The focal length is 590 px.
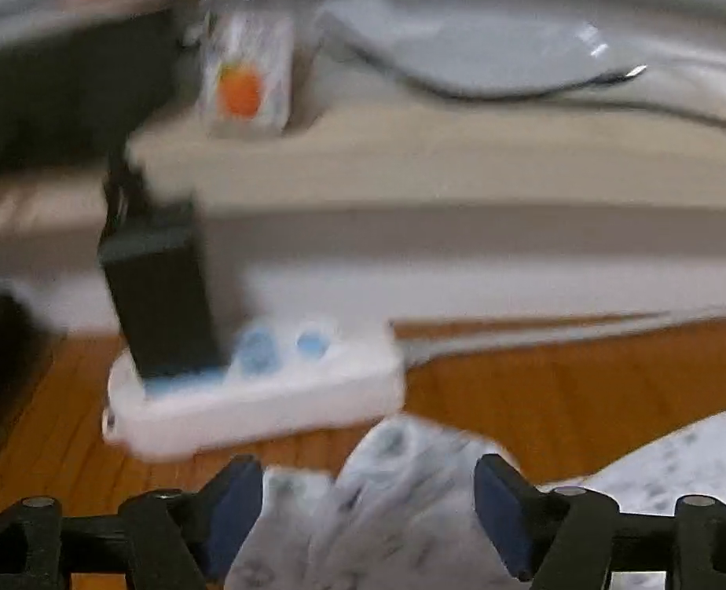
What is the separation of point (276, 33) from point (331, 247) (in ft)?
0.382

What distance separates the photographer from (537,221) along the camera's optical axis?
292 millimetres

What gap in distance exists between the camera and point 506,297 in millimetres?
311

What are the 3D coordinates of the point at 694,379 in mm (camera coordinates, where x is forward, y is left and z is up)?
(269, -171, -42)

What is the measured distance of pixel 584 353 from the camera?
290mm

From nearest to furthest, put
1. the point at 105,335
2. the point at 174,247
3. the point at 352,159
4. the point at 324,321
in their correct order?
the point at 174,247 < the point at 352,159 < the point at 324,321 < the point at 105,335

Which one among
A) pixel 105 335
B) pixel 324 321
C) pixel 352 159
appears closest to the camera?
pixel 352 159

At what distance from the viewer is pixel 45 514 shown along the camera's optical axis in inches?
3.32

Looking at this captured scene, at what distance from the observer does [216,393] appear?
9.11 inches

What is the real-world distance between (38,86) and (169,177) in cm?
6.7

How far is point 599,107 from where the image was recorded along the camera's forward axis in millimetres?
276

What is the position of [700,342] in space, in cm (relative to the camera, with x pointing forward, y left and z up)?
(29.3, -18.9, -2.5)

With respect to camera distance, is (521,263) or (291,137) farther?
(521,263)

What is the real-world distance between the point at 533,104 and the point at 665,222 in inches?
3.91

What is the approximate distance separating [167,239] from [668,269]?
0.868ft

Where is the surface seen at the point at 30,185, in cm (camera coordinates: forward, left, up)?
(22.5, 14.4, 4.9)

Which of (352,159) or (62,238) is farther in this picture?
(62,238)

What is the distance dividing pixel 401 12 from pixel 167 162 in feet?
0.513

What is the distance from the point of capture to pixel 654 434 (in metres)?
0.242

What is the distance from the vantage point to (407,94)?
0.275m

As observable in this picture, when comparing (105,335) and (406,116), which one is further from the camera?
(105,335)

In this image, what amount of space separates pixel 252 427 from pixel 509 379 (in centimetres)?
12.4

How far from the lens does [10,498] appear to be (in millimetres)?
213
